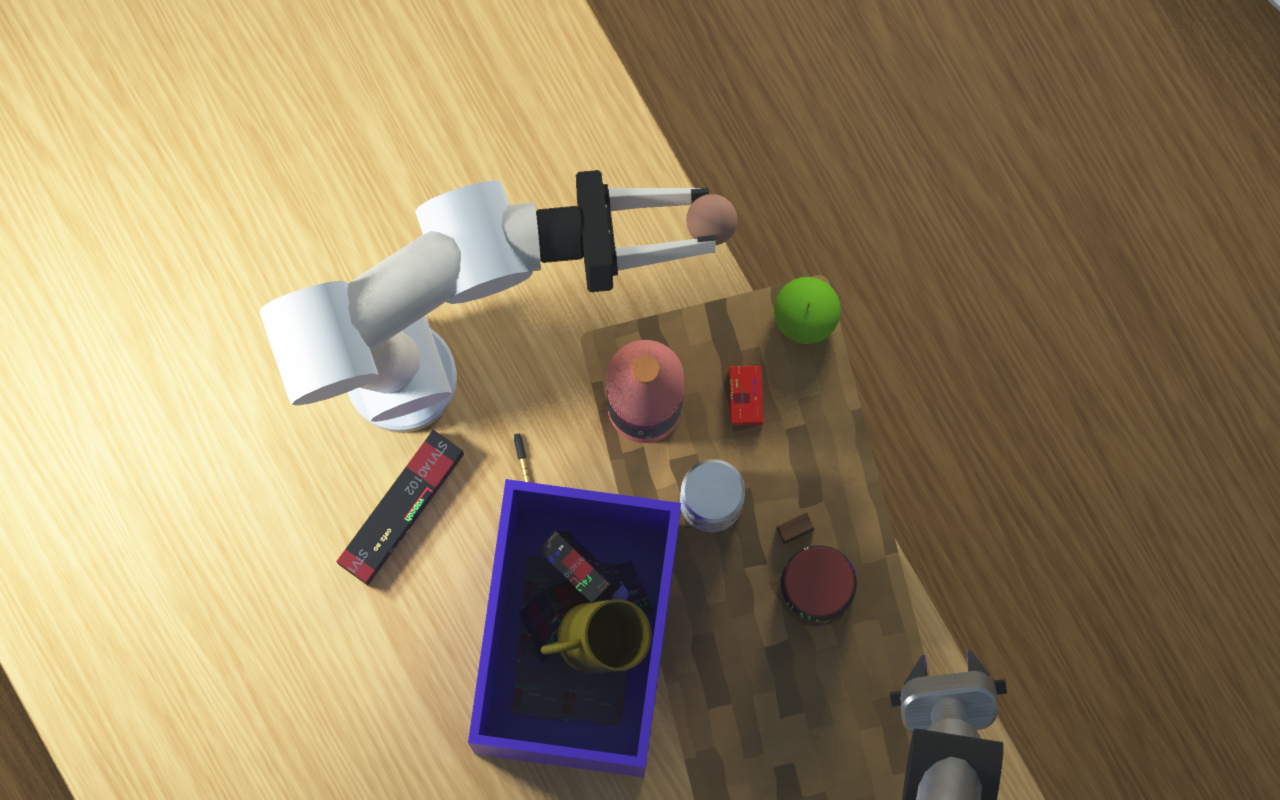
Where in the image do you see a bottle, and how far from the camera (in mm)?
(645, 391), 5019 mm

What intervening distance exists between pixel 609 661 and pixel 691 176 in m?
1.088

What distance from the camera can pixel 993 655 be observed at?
594.1cm

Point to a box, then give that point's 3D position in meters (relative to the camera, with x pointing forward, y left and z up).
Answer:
[746,395], at (5.273, -0.125, 0.005)

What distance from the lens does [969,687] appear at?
5.007m

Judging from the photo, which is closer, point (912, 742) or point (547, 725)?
point (912, 742)

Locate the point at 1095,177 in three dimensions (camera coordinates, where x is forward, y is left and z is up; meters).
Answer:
(6.028, -0.611, 0.299)

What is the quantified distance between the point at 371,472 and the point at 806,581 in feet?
1.754

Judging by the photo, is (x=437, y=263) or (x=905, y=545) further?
(x=905, y=545)

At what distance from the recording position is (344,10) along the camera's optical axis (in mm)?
5359

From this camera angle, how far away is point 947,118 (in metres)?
6.039

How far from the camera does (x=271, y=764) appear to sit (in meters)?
5.237

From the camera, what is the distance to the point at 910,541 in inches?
234.69

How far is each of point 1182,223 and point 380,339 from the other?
60.59 inches

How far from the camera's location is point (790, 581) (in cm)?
517.0

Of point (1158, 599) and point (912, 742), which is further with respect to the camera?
point (1158, 599)

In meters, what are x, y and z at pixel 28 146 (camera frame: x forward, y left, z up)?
(5.336, 0.727, 0.301)

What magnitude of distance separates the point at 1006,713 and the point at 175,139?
139.6cm

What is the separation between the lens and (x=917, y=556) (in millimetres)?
5958
